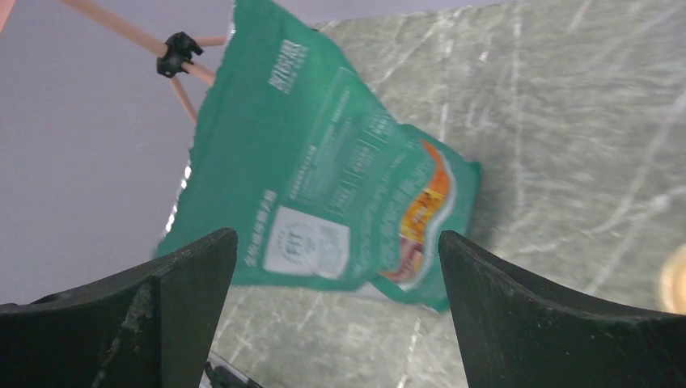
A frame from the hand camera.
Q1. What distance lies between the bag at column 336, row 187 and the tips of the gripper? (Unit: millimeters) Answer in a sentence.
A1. I estimate 161 millimeters.

